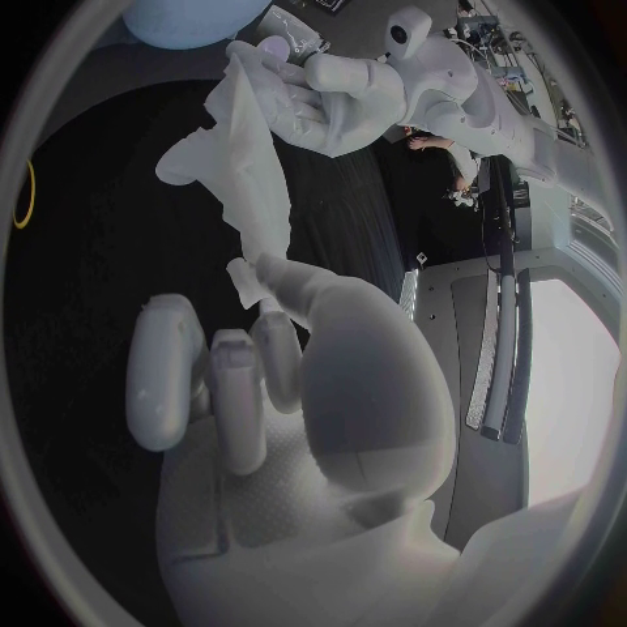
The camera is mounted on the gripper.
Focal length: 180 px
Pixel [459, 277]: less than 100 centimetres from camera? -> No.
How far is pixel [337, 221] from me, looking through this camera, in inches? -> Around 43.6 inches.
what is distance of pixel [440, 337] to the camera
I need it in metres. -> Around 1.540 metres.
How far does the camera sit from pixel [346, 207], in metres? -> Around 1.225 metres.
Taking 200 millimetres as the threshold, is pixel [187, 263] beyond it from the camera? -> Yes.
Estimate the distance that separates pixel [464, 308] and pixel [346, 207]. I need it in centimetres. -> Around 167.0 centimetres.
